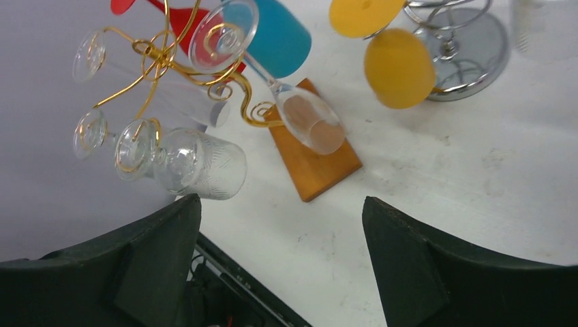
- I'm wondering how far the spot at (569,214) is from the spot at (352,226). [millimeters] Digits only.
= 265
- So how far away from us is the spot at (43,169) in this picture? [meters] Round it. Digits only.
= 0.53
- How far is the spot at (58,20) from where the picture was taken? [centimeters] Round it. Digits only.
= 48
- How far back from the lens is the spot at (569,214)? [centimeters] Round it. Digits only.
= 34
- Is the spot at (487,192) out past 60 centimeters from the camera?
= no
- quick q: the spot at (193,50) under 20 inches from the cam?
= yes
